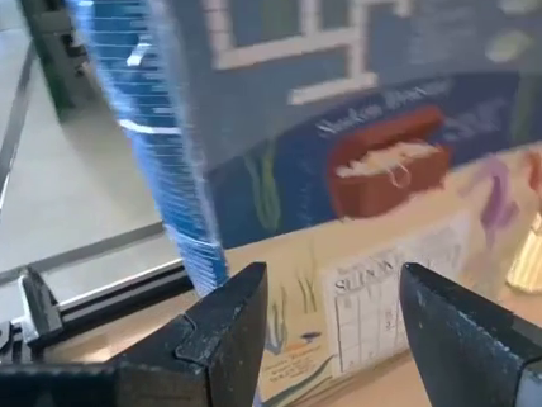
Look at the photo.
The photo places the surface at (13, 47) at a depth of 11.8 ft.
Of the surface at (115, 350) and the surface at (67, 88), the one in front from the camera's view is the surface at (115, 350).
Seen from the camera, the surface at (77, 230) lies at a depth of 5.7 ft.
The actual distance between the surface at (13, 47) and the surface at (88, 107) is close to 5.3 ft.
In this photo, of the surface at (176, 151) and the surface at (88, 107), the one closer to the camera is the surface at (176, 151).
Relative to the camera, the surface at (262, 265) sits at a depth of 0.3 ft.
As the crow flies, the surface at (262, 265) to the surface at (77, 230) is 6.0 ft.
